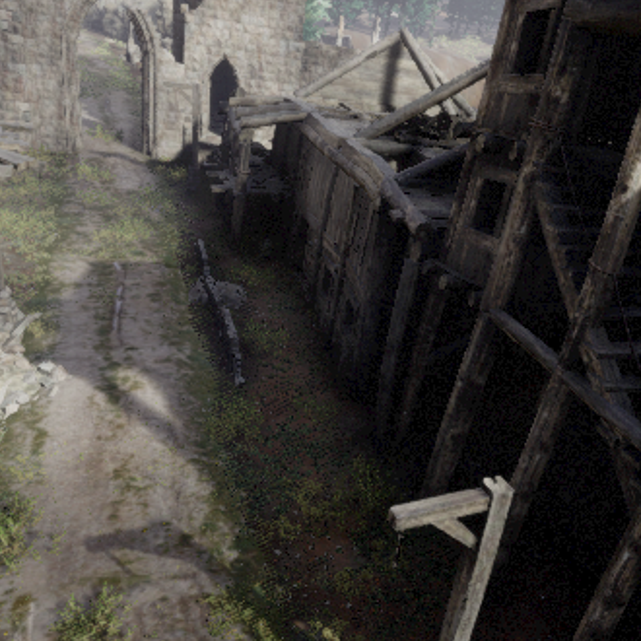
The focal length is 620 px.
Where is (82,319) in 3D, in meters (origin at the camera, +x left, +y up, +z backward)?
(6.93, -0.01, -18.86)

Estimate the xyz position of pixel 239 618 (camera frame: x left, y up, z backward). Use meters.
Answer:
(1.35, -5.08, -10.45)

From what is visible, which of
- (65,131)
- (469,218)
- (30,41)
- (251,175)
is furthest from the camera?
(65,131)

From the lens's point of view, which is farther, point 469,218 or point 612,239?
point 469,218

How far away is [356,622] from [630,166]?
28.3 feet

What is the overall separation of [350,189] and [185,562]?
11124 mm

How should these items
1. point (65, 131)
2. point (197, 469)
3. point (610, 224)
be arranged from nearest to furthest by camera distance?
1. point (610, 224)
2. point (197, 469)
3. point (65, 131)

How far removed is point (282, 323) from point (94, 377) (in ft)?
20.8

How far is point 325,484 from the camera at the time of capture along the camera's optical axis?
13964mm

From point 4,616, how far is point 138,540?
241cm

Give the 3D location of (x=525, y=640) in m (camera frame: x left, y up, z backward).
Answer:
(-3.70, -5.75, -10.66)

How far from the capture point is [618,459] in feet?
27.1

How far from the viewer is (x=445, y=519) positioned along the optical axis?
272 inches

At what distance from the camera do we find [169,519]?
12362 mm

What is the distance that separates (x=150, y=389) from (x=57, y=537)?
5.02 metres

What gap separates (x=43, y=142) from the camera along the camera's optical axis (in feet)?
105

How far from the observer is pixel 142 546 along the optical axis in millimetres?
11706

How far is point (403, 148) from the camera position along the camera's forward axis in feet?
64.2

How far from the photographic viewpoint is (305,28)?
53.0 meters

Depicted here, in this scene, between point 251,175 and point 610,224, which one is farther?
point 251,175

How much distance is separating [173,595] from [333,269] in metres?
10.9

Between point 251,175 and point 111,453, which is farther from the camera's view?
point 251,175

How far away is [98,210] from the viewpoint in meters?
26.5
